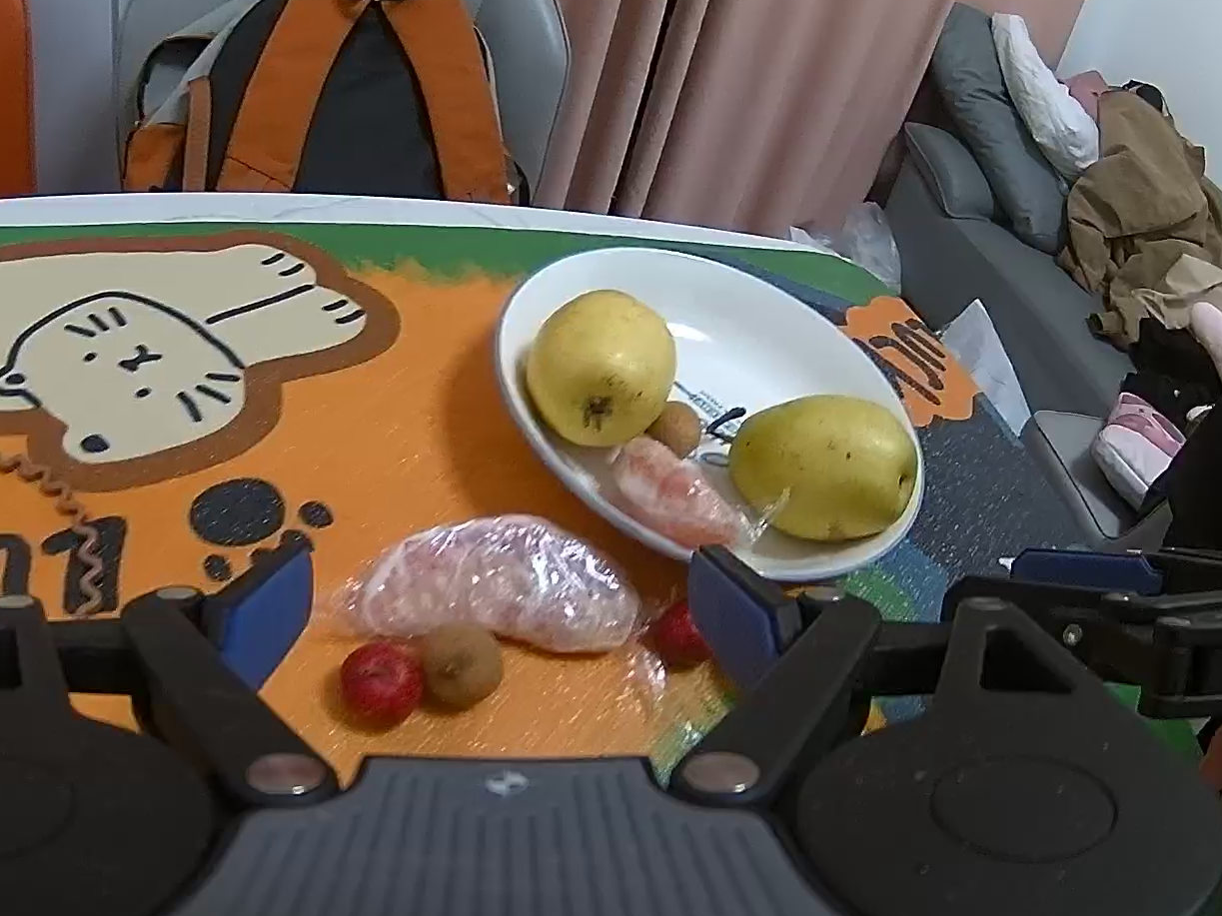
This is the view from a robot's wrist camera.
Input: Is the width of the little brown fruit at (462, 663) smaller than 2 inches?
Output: Yep
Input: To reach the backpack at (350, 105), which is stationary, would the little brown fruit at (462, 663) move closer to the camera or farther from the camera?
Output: Farther
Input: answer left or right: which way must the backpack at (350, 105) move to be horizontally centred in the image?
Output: Right
